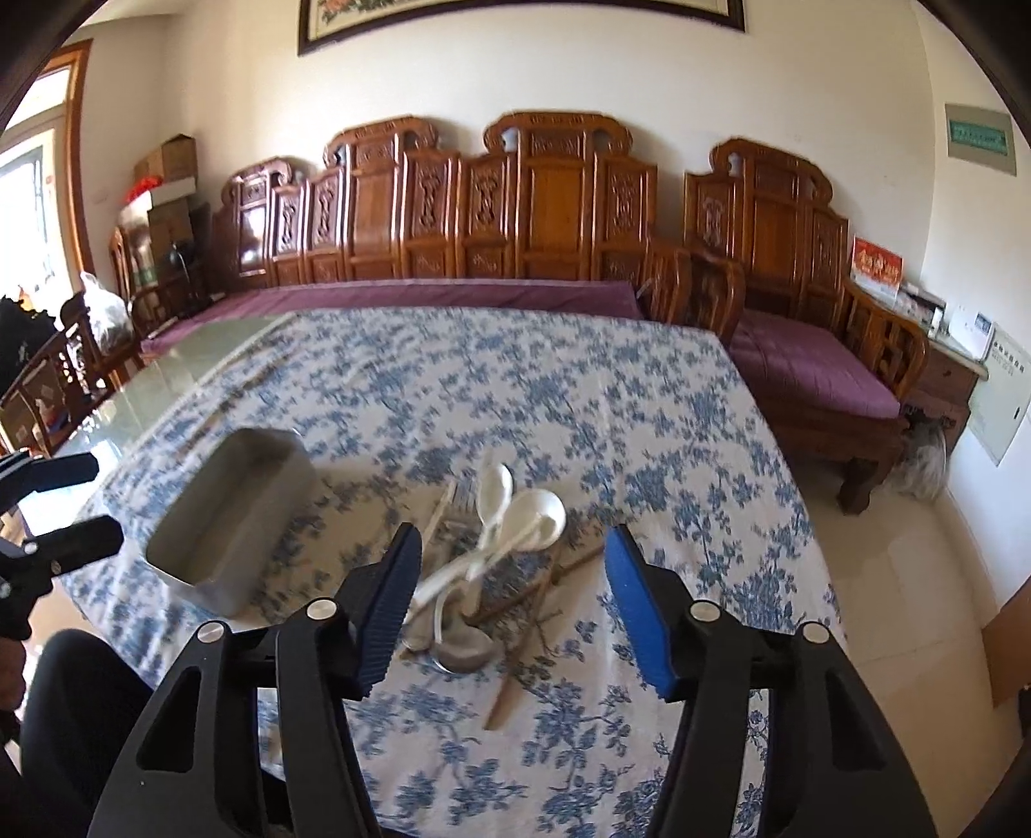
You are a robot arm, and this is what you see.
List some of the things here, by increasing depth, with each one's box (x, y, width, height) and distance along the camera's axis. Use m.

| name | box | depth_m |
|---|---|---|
| white plastic spoon | [431, 585, 70, 89] | 0.246 |
| gray rectangular tray | [145, 428, 171, 189] | 0.319 |
| wooden chopstick | [467, 546, 137, 81] | 0.321 |
| white plastic spoon | [461, 461, 53, 157] | 0.379 |
| carved wooden sofa | [684, 139, 244, 375] | 0.818 |
| purple seat cushion | [730, 310, 170, 109] | 0.836 |
| wooden armchair | [637, 237, 109, 110] | 0.852 |
| purple seat cushion | [142, 279, 500, 77] | 1.147 |
| carved wooden sofa | [131, 112, 613, 227] | 1.196 |

